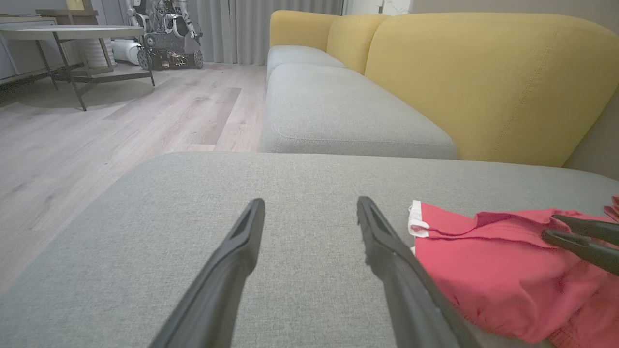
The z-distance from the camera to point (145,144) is 1178 millimeters.
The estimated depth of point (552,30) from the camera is 510 millimeters.
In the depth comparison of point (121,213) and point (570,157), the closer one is point (121,213).
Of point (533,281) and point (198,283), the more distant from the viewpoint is point (533,281).
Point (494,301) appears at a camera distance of 170 millimeters.
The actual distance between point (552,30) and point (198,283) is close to 837 millimeters.
